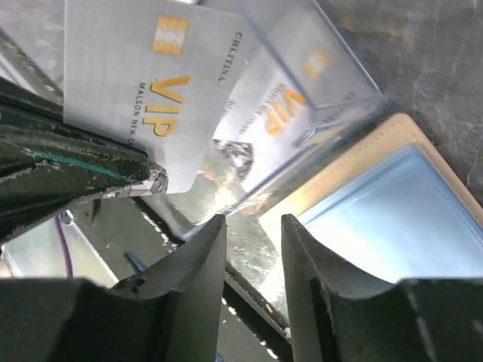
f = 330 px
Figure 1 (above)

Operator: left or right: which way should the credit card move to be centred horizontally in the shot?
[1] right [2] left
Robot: 1
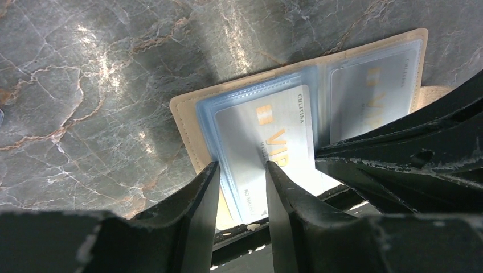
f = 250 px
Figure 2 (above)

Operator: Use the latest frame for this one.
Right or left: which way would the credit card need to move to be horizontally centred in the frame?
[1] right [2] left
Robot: 2
